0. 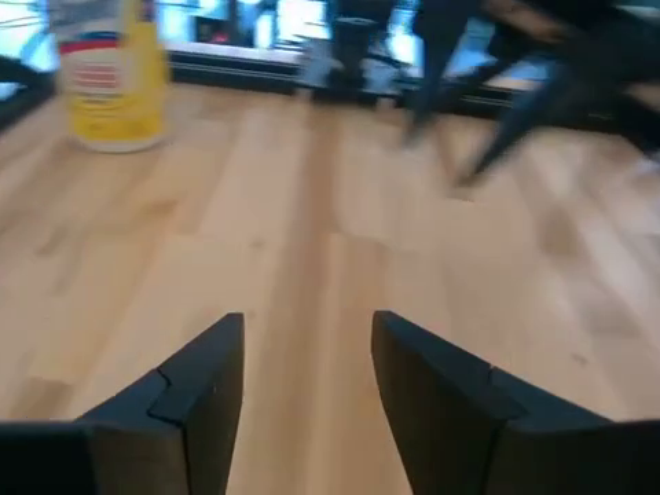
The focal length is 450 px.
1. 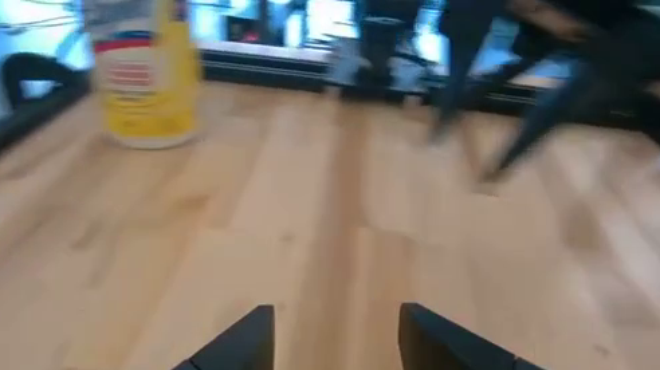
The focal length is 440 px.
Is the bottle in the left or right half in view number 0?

Left

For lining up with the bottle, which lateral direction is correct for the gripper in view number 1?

Left

